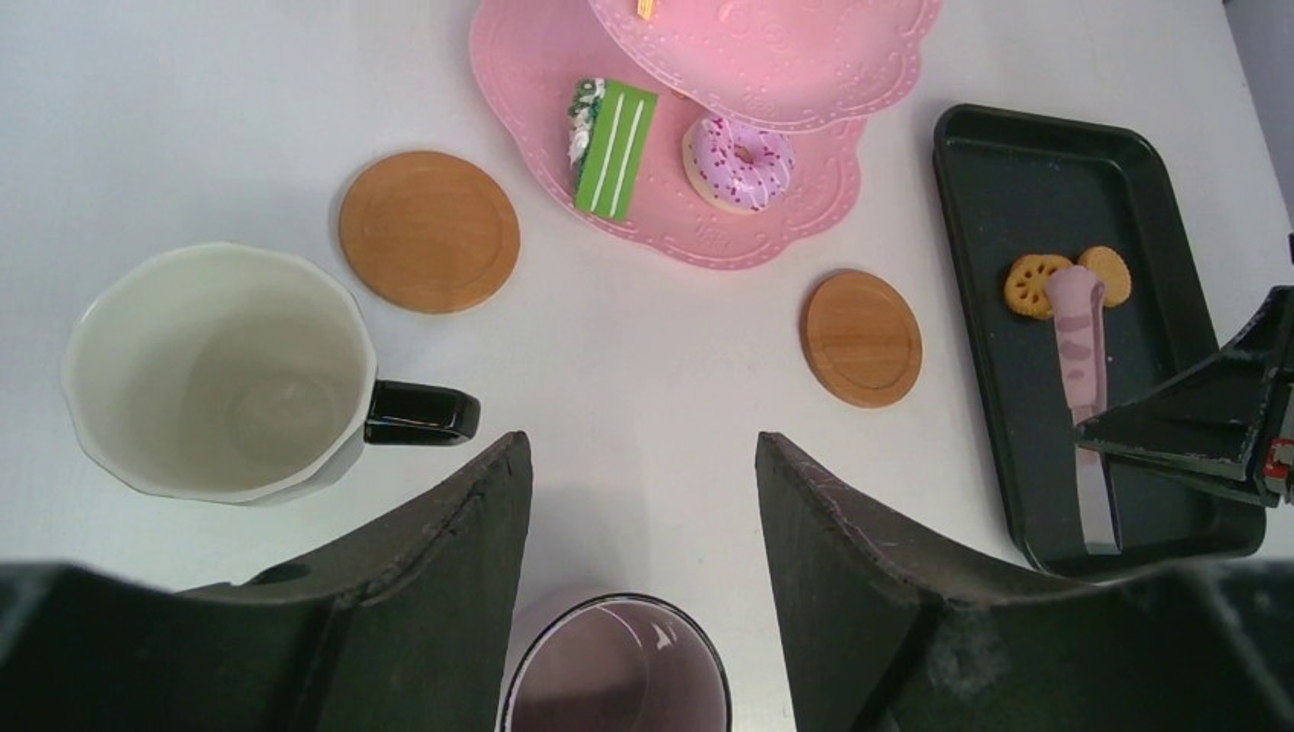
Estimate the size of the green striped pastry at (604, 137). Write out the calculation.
Actual size: about 6.9 cm
Opposite edges: (585, 209), (619, 83)
Size in pixels = sqrt((619 - 585)^2 + (209 - 83)^2) = 131 px
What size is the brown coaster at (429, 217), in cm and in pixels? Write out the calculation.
Actual size: about 8.9 cm
Opposite edges: (341, 232), (518, 232)
Size in pixels = 518 - 341 = 177 px
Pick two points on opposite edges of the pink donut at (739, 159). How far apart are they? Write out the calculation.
Actual size: about 6.5 cm
Opposite edges: (684, 152), (789, 182)
Size in pixels = sqrt((789 - 684)^2 + (182 - 152)^2) = 109 px
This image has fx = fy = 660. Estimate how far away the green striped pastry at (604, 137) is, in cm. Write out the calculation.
Depth = focal length * actual size / size in pixels = 660 * 6.9 / 131 = 34.8 cm
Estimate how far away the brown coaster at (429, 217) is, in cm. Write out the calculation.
Depth = focal length * actual size / size in pixels = 660 * 8.9 / 177 = 33.2 cm
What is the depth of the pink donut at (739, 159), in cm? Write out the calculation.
Depth = focal length * actual size / size in pixels = 660 * 6.5 / 109 = 39.4 cm
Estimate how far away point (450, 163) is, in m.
0.355
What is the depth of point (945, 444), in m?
0.425
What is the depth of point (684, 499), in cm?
35.8
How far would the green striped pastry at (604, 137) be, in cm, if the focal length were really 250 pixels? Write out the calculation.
Depth = focal length * actual size / size in pixels = 250 * 6.9 / 131 = 13.2 cm
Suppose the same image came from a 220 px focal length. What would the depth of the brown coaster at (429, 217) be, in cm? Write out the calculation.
Depth = focal length * actual size / size in pixels = 220 * 8.9 / 177 = 11.1 cm
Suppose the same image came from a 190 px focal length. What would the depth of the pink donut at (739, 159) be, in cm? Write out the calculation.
Depth = focal length * actual size / size in pixels = 190 * 6.5 / 109 = 11.3 cm
